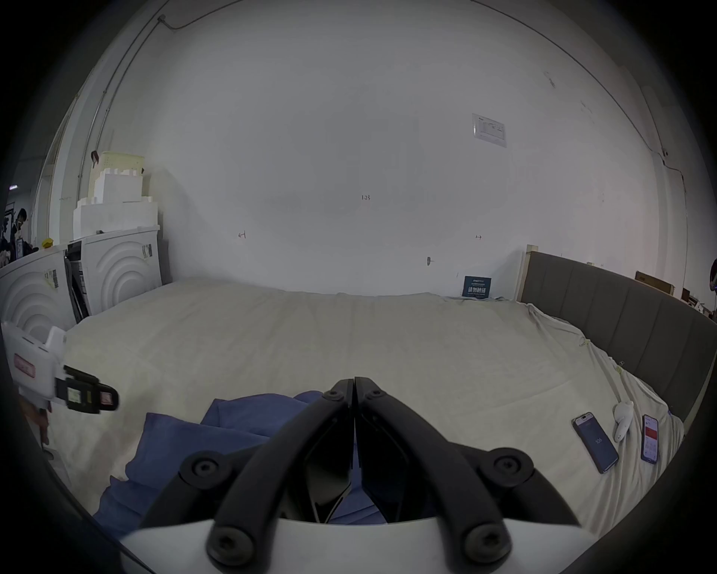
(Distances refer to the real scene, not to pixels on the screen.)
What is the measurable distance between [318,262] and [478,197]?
35.81 inches

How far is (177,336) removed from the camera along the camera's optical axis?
18.06 inches

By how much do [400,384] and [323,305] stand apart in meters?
0.49

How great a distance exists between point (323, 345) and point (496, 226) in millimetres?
1078

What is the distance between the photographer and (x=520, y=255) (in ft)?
3.35

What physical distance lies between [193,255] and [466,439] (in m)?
1.49

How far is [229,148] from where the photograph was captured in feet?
2.86

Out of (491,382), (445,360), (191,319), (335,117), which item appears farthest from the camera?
(335,117)

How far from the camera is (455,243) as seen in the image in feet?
3.34

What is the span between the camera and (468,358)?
19.69 inches

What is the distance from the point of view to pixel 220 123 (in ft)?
2.69

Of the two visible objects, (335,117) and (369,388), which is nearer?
(369,388)

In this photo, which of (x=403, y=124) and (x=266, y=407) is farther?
(x=403, y=124)

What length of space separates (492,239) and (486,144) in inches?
21.33

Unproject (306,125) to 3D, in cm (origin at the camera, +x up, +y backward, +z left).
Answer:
(81.8, -85.3, 26.7)

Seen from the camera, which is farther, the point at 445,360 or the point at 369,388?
the point at 445,360

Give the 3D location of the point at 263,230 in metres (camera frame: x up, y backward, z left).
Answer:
(0.298, -1.005, 0.493)

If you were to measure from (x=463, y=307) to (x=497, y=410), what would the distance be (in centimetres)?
60.5

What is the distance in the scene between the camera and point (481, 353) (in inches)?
20.46

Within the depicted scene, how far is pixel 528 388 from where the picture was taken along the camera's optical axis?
0.36 meters

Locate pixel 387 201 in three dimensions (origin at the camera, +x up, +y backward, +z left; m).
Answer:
(0.413, -0.968, -0.136)

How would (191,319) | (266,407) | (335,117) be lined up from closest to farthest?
(266,407), (191,319), (335,117)

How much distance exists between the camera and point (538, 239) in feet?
3.25
